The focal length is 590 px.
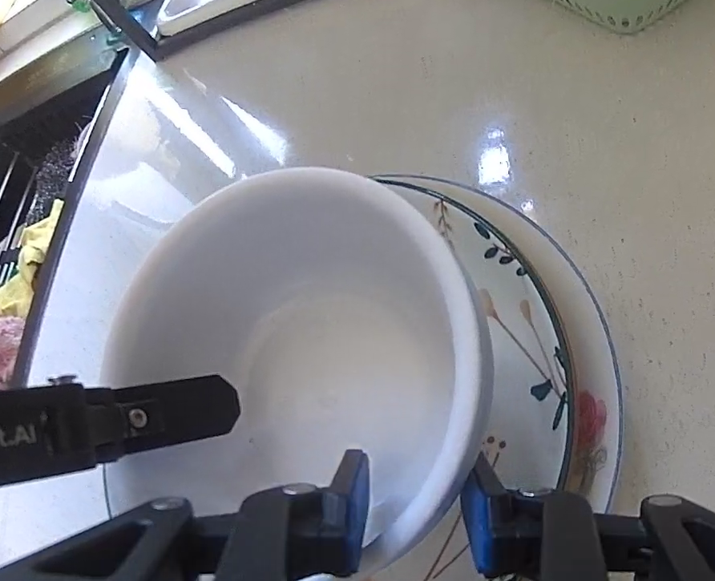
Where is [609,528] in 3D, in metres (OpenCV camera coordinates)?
(0.040, 0.038, 0.083)

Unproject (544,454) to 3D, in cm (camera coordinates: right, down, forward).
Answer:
(5.4, 4.8, 16.2)

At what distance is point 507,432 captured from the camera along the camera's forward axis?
0.178m

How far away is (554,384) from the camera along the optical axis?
0.165 m

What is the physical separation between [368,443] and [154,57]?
1.285ft

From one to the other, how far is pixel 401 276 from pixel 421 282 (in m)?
0.010

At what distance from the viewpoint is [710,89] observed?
231mm

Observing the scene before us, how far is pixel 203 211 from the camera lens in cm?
16.2

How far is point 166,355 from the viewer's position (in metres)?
0.172

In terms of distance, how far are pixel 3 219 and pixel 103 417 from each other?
0.578m

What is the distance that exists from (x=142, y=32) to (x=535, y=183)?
1.092 feet

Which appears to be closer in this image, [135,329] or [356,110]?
[135,329]

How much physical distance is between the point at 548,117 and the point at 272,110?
165mm

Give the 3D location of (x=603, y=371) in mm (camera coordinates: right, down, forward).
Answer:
(75, 25, 171)

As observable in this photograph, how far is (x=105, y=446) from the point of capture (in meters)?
0.136

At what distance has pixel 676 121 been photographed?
0.232 meters

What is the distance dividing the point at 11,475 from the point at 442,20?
313mm

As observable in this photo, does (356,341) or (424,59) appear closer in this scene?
(356,341)

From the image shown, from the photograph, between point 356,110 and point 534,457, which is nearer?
point 534,457

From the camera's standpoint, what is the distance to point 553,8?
290 millimetres

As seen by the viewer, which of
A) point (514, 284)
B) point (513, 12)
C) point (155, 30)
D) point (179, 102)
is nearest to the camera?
point (514, 284)

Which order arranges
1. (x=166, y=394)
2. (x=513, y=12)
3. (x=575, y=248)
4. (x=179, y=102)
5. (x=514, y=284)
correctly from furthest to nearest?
(x=179, y=102) → (x=513, y=12) → (x=575, y=248) → (x=514, y=284) → (x=166, y=394)

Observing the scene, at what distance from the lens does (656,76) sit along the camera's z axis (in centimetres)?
24.6
